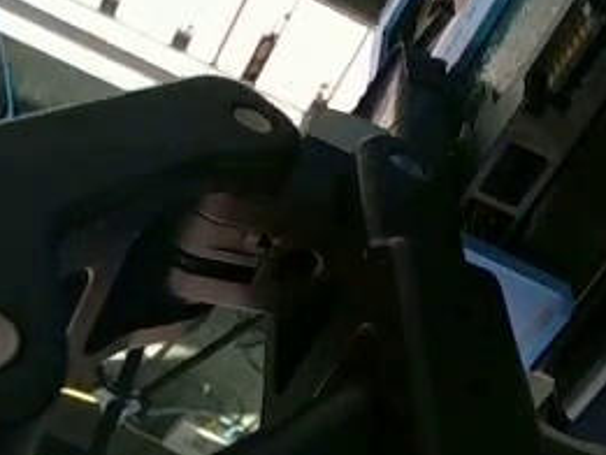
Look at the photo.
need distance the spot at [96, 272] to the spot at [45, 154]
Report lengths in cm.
Roughly 1.3 cm
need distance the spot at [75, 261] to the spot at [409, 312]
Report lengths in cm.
Roughly 3.2 cm
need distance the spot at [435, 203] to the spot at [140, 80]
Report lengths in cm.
Roughly 42.6 cm
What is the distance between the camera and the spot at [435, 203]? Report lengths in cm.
Roughly 10.9 cm
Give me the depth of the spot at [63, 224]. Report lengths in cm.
Roughly 8.7 cm
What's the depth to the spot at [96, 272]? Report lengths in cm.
Roughly 9.7 cm
